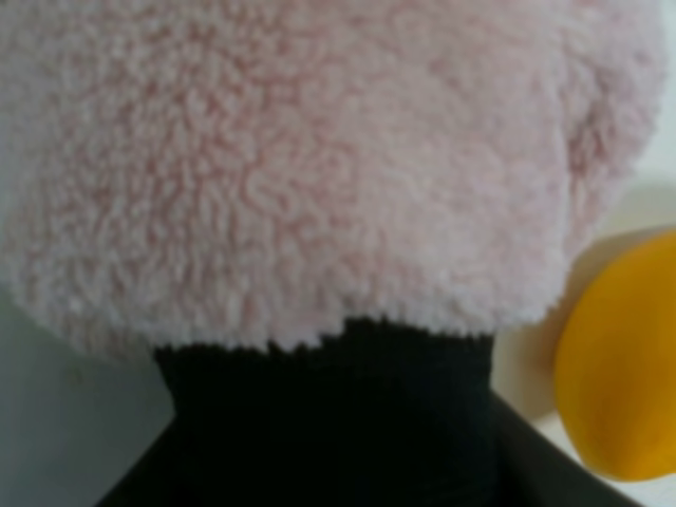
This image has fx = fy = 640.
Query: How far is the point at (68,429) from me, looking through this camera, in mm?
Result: 104 millimeters
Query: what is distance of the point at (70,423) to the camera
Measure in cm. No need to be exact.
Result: 10 centimeters
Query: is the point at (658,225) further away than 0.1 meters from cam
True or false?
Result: True
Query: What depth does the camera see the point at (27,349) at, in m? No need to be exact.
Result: 0.10 meters
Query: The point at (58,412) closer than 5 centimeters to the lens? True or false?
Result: False
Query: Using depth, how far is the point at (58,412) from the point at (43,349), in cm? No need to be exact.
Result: 1 centimeter
